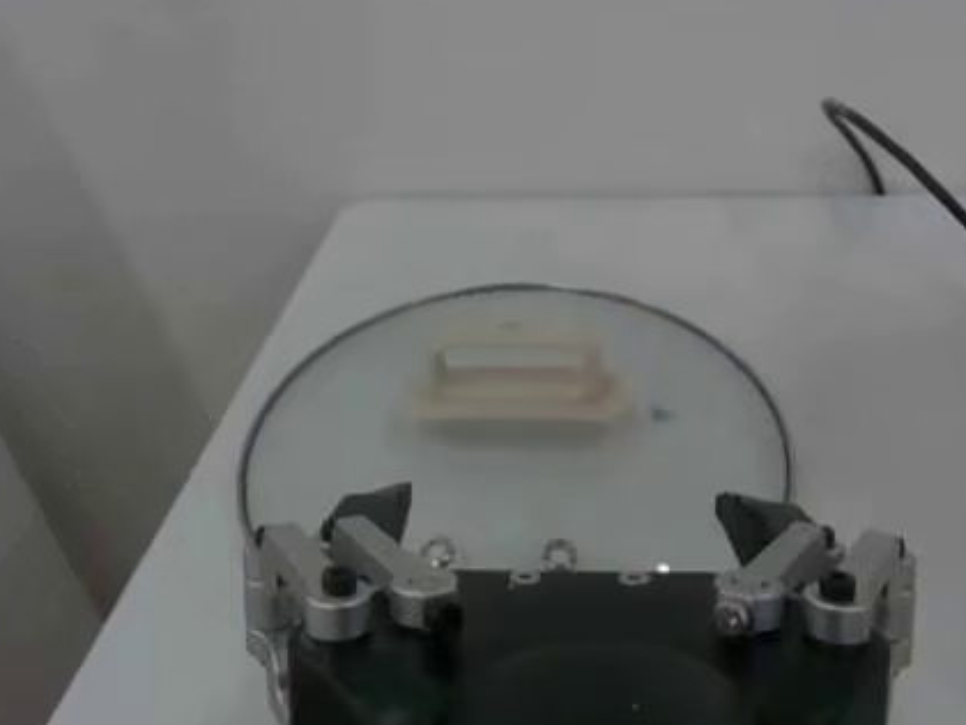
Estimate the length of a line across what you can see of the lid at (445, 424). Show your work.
Real span ≈ 27.9 cm
Endpoints: (258, 421), (784, 432)
Span in pixels = √((784 − 258)² + (432 − 421)²) = 526 px
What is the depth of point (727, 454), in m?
0.379
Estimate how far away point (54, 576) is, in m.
0.683
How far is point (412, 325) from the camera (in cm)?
47.3
